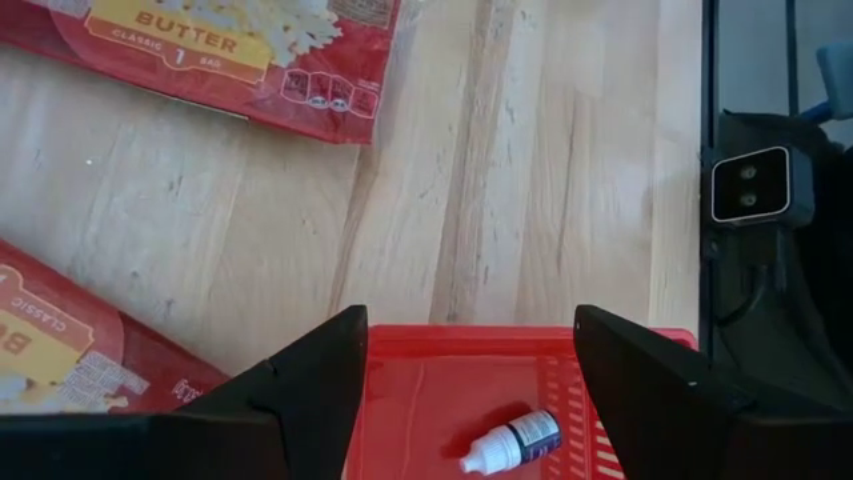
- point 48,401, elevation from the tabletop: 0.019 m
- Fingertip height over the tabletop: 0.091 m
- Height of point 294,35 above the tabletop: 0.017 m
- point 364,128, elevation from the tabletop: 0.019 m
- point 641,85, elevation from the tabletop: 0.000 m
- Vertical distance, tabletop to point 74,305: 0.018 m
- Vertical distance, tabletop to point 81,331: 0.020 m
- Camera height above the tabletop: 0.190 m
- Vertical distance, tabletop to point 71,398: 0.019 m
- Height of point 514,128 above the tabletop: 0.000 m
